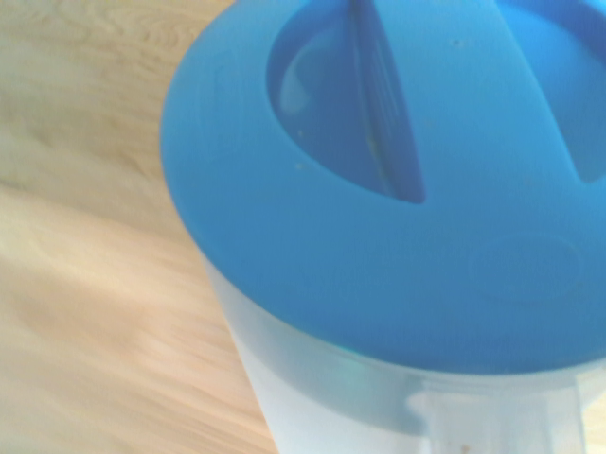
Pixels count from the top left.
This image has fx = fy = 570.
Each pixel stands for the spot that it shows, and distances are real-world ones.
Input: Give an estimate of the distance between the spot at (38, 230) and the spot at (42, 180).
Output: 0.048 metres
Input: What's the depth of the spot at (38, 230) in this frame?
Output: 0.476 metres
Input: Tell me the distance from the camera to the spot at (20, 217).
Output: 0.481 metres
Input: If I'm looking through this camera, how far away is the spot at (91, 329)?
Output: 0.439 metres
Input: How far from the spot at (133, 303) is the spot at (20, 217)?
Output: 0.127 metres
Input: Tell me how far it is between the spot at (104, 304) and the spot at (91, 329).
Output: 0.021 metres
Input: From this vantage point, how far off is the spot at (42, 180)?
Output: 0.497 metres
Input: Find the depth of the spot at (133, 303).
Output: 0.448 metres
